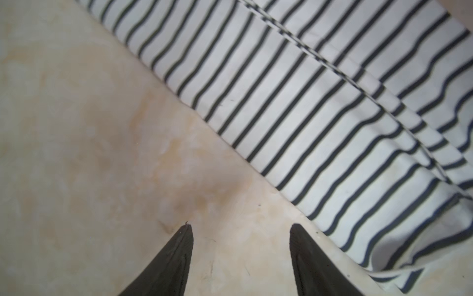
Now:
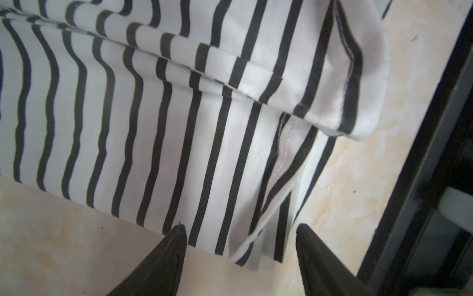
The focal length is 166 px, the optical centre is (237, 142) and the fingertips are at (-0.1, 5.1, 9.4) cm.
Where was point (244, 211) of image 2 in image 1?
[388, 244]
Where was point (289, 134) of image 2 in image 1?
[459, 212]
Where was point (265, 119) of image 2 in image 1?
[439, 192]
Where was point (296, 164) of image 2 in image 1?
[463, 236]
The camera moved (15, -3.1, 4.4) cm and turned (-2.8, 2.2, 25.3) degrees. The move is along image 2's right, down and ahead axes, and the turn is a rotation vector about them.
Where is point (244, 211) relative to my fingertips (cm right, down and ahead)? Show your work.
Match in image 1: (388, 244)
Lens distortion: small
Without the rotation = (388, 244) rotated by (2.8, -2.2, -25.3) degrees = (400, 162)
Parallax in x = 400 - 244 = 156 px
Pixels from centre = 400 - 237 = 163 px
Depth = (focal length × move right - pixels from centre × move ahead) / parallax = (166 × 15 - 163 × 4.4) / 156 = (2490 - 717.2) / 156 = 1772.8 / 156 = 11.4 cm
Right of the camera ≈ 0.5 cm
Down from the camera ≈ 4.4 cm
Offset = (right, down, depth) - fingertips = (0.5, 4.4, 11.4) - (-0.1, 5.1, 9.4) = (0.6, -0.7, 2.0) cm
Would the fingertips close on that exact spot? no
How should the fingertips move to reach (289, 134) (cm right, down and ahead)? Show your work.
Match in image 1: (459, 212)
Lens distortion: small
Without the rotation = (459, 212) rotated by (2.8, -2.2, -25.3) degrees = (447, 106)
Parallax in x = 447 - 289 = 158 px
Pixels from centre = 447 - 237 = 210 px
Depth = (focal length × move right - pixels from centre × move ahead) / parallax = (166 × 15 - 210 × 4.4) / 158 = (2490 - 924) / 158 = 1566 / 158 = 9.9 cm
Right of the camera = (x - centre x) × depth / focal length = (289 - 237) × 9.9 / 166 = 3.1 cm
Down from the camera = (y - centre y) × depth / focal length = (134 - 142) × 9.9 / 166 = -0.5 cm
Offset = (right, down, depth) - fingertips = (3.1, -0.5, 9.9) - (-0.1, 5.1, 9.4) = (3.2, -5.6, 0.5) cm
Would the fingertips close on that exact spot? no
